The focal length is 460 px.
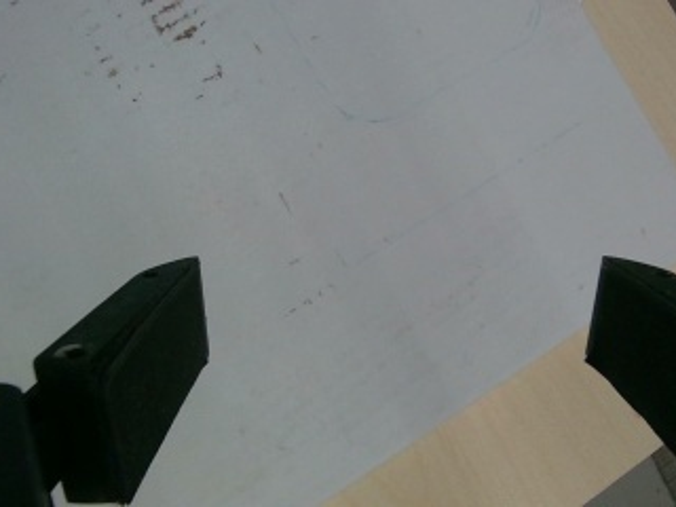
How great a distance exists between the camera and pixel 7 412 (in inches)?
2.33

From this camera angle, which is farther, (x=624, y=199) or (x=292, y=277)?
(x=624, y=199)

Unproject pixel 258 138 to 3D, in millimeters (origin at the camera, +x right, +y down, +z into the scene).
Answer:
(-52, -77, 308)

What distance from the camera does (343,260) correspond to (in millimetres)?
306

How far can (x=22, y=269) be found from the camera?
291 millimetres

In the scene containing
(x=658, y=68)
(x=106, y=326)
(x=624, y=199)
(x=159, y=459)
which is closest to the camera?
(x=106, y=326)

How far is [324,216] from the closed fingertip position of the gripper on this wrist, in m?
0.199

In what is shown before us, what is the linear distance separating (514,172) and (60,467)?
31.5 centimetres

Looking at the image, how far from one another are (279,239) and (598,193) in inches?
9.05

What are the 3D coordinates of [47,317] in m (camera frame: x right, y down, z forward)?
(-0.180, 0.040, 0.290)

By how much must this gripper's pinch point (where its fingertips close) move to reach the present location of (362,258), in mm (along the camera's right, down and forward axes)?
(4, -3, 195)

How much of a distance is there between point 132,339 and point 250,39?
291mm

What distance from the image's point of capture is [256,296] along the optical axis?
0.300 metres

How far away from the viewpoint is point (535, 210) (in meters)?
0.319

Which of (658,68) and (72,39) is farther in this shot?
(658,68)

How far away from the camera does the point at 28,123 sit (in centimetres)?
29.7

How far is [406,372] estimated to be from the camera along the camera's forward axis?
0.304 m

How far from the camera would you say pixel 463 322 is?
1.015ft

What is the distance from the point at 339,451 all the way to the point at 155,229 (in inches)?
7.32

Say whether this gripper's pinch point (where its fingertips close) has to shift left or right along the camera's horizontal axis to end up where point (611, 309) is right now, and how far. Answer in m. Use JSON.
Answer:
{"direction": "right", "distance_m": 0.040}

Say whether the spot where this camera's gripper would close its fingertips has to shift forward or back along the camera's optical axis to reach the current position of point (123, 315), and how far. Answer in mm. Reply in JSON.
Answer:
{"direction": "back", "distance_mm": 39}

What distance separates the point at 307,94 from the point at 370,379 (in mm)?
196

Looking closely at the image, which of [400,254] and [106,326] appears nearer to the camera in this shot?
[106,326]

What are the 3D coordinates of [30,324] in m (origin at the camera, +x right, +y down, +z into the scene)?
(-0.190, 0.044, 0.289)

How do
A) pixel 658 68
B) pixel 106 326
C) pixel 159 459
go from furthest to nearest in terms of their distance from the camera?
1. pixel 658 68
2. pixel 159 459
3. pixel 106 326

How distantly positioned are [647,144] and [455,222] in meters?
0.161

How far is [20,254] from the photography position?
0.955 ft
